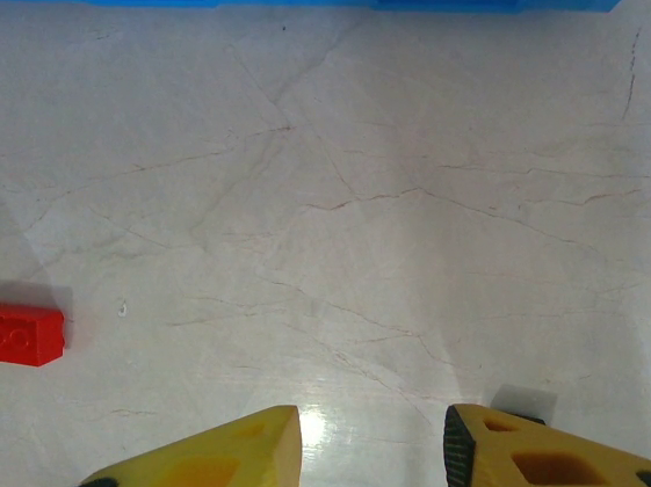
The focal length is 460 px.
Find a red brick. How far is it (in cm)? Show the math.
Position in the image: (29, 334)
Endpoints: (33, 306), (33, 365)
Apparent size = 365 − 306 = 59 px
Physical size ≈ 3.9 cm
Depth = focal length × physical size ÷ apparent size = 460 × 3.9 ÷ 59 = 30.4 cm
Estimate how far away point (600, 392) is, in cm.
26.0
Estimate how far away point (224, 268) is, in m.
0.280
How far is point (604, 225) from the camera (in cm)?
24.7
